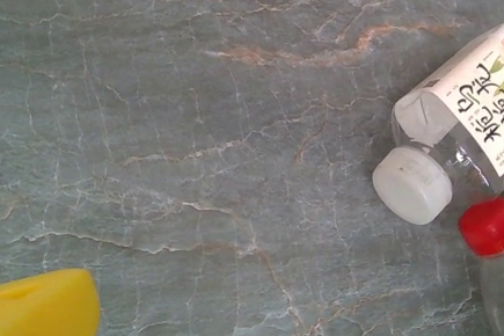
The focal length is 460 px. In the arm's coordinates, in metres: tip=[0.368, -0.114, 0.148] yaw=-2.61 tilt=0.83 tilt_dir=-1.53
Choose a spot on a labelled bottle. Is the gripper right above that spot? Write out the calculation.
Labelled bottle: at (496, 106)
Where the gripper would land: (192, 266)
Error right in the picture: about 0.148 m
Error up in the picture: about 0.081 m
Picture right, in the arm's axes = (cos(yaw), sin(yaw)) = (cos(-2.61), sin(-2.61)) = (-0.862, -0.507)
Picture up, in the arm's axes = (-sin(yaw), cos(yaw)) = (0.507, -0.862)
Move = error right * picture right + error up * picture up = 0.148 * (-0.862, -0.507) + 0.081 * (0.507, -0.862) = (-0.087, -0.145) m
New position = tip + move = (0.368, -0.114) + (-0.087, -0.145) = (0.281, -0.259) m
Length of the move = sqrt((-0.087)^2 + (-0.145)^2) = 0.169 m
Lined up (within 0.02 m)? 0.169 >= 0.02, so no
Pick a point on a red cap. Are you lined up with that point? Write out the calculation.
Red cap: at (492, 225)
Where the gripper would land: (192, 266)
Error right in the picture: about 0.154 m
Error up in the picture: about 0.019 m
Picture right, in the arm's axes = (cos(yaw), sin(yaw)) = (cos(-2.61), sin(-2.61)) = (-0.862, -0.507)
Picture up, in the arm's axes = (-sin(yaw), cos(yaw)) = (0.507, -0.862)
Move = error right * picture right + error up * picture up = 0.154 * (-0.862, -0.507) + 0.019 * (0.507, -0.862) = (-0.123, -0.094) m
New position = tip + move = (0.368, -0.114) + (-0.123, -0.094) = (0.245, -0.208) m
Length of the move = sqrt((-0.123)^2 + (-0.094)^2) = 0.155 m
Lined up (within 0.02 m)? 0.155 >= 0.02, so no
